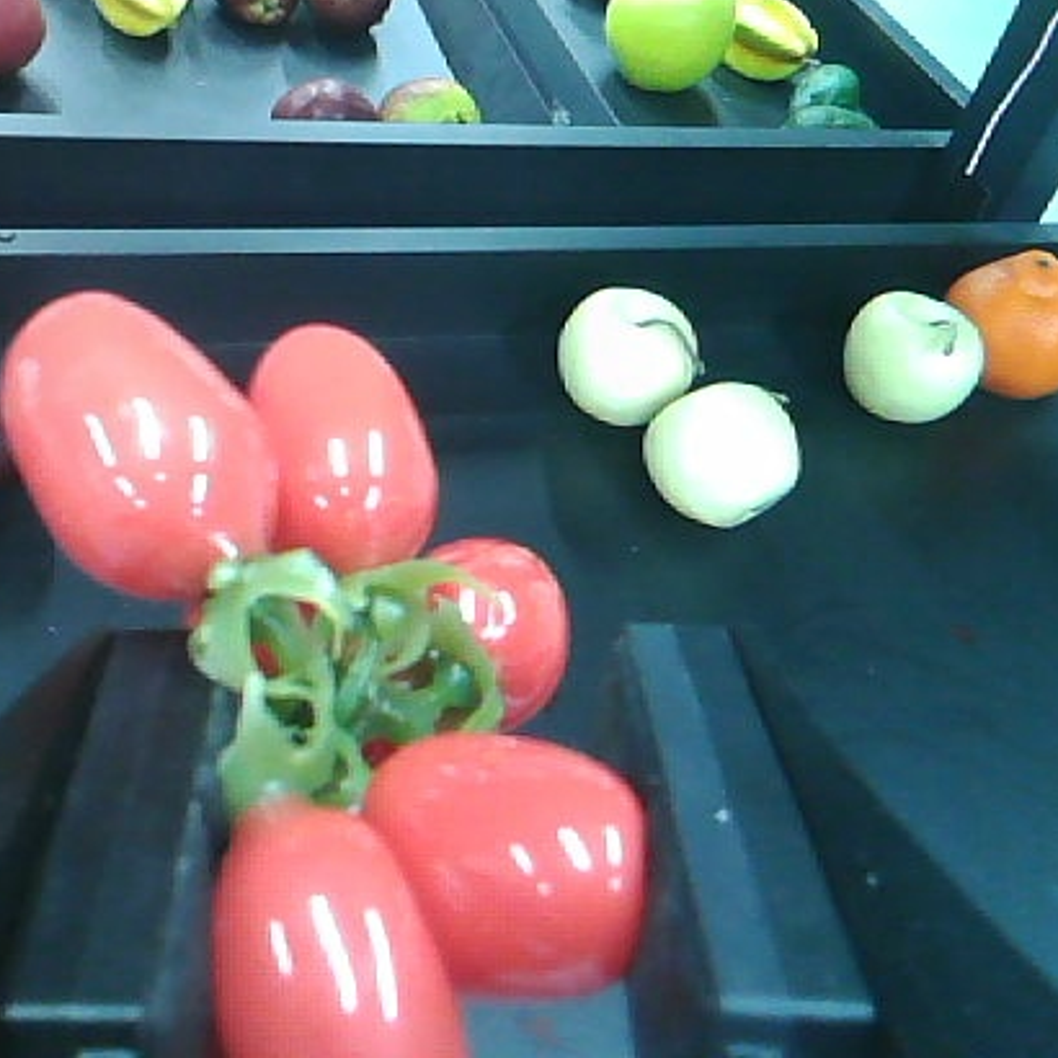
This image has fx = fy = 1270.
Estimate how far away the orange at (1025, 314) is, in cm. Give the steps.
Real span: about 9.4 cm
Edges: (1003, 259), (1056, 390)
Apparent span = sqrt((1056 - 1003)^2 + (390 - 259)^2) = 141 px
Depth = focal length * real span / apparent span = 1270 * 9.4 / 141 = 84.7 cm
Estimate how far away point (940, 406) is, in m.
0.803
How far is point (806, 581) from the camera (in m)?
0.722
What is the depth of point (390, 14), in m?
1.152
